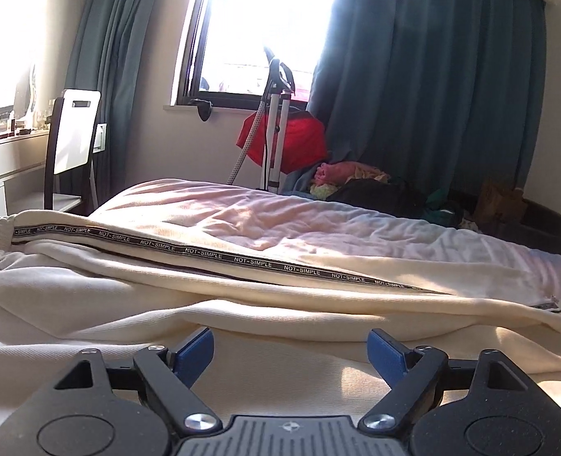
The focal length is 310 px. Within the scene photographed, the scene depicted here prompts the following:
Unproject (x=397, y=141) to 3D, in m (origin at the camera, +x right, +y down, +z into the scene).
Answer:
(0.694, -0.529, 1.699)

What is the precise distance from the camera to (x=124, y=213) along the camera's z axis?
50.9cm

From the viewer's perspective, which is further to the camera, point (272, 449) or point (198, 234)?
point (198, 234)

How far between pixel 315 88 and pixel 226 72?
0.62 metres

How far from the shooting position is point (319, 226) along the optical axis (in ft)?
2.06

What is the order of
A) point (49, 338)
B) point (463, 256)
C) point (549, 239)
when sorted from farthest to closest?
1. point (549, 239)
2. point (463, 256)
3. point (49, 338)

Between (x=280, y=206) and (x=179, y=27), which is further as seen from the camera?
(x=179, y=27)

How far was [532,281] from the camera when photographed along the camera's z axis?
0.53 m

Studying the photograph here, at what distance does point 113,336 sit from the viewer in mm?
214

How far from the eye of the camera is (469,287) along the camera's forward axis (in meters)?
0.46

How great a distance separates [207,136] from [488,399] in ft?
6.13

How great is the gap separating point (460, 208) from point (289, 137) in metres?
0.95

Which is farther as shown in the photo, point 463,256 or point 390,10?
point 390,10

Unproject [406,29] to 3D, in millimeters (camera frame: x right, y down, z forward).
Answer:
(728, -1222, 1450)

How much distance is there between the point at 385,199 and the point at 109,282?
1.16m

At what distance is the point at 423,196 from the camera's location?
4.594 ft

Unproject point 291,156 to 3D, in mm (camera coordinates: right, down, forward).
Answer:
(53, -343, 1450)

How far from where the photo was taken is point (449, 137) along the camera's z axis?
1.67 meters

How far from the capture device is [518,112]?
5.130 feet

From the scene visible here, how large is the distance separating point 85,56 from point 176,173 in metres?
1.06

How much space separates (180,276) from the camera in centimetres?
28.3

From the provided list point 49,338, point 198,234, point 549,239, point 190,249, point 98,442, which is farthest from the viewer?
point 549,239

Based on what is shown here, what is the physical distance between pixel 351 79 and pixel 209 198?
4.369 feet
